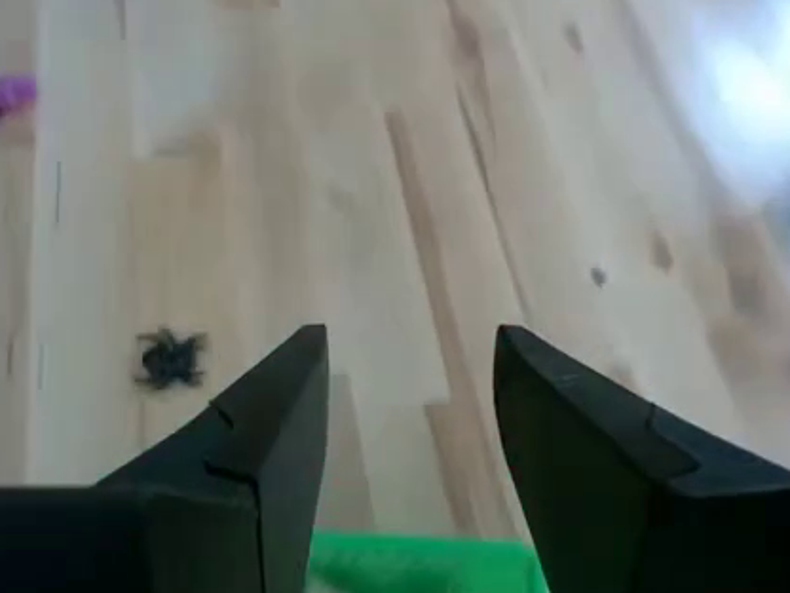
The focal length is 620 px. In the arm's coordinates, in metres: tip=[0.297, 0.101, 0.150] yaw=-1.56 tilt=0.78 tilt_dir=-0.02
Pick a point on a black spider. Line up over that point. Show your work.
Black spider: pixel (169, 356)
Spot straight below the gripper: (372, 458)
Gap right in the image ≈ -0.088 m
Gap up in the image ≈ 0.040 m
Image right, in the arm's axes = (cos(yaw), sin(yaw)) = (cos(-1.56), sin(-1.56)) = (0.011, -1.000)
Image up, in the arm's axes = (-sin(yaw), cos(yaw)) = (1.000, 0.011)
Move = gap right × image right + gap up × image up = -0.088 × (0.011, -1.000) + 0.040 × (1.000, 0.011) = (0.039, 0.088) m
New position = tip + move = (0.297, 0.101) + (0.039, 0.088) = (0.336, 0.189) m
Length of the move = √(0.039² + 0.088²) = 0.096 m
Already lined up (within 0.02 m)? 0.096 ≥ 0.02, so no
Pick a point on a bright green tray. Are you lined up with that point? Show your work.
Bright green tray: pixel (367, 565)
Spot straight below the gripper: (372, 458)
Gap right in the image ≈ -0.004 m
Gap up in the image ≈ -0.038 m
Image right, in the arm's axes = (cos(yaw), sin(yaw)) = (cos(-1.56), sin(-1.56)) = (0.011, -1.000)
Image up, in the arm's axes = (-sin(yaw), cos(yaw)) = (1.000, 0.011)
Move = gap right × image right + gap up × image up = -0.004 × (0.011, -1.000) + (-0.038) × (1.000, 0.011) = (-0.038, 0.004) m
New position = tip + move = (0.297, 0.101) + (-0.038, 0.004) = (0.259, 0.105) m
Length of the move = √((-0.038)² + 0.004²) = 0.038 m
Lined up (within 0.02 m)? 0.038 ≥ 0.02, so no
